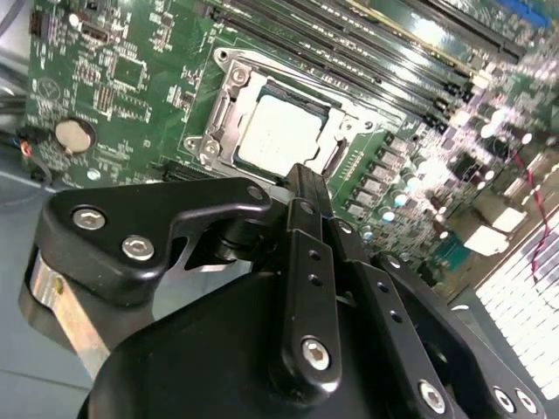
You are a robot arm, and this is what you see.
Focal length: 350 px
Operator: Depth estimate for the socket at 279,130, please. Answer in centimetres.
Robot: From the lens, the socket at 279,130 is about 20.3 centimetres away.
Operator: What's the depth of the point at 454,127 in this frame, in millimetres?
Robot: Along the camera's viewing axis, the point at 454,127 is 194 millimetres out.
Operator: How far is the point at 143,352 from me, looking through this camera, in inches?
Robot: The point at 143,352 is at a depth of 2.2 inches.
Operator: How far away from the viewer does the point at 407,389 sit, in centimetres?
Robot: The depth of the point at 407,389 is 6.3 centimetres.
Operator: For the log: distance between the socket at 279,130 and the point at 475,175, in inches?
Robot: From the socket at 279,130 to the point at 475,175 it is 5.2 inches.
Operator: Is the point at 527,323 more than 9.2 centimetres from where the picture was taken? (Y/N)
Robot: Y
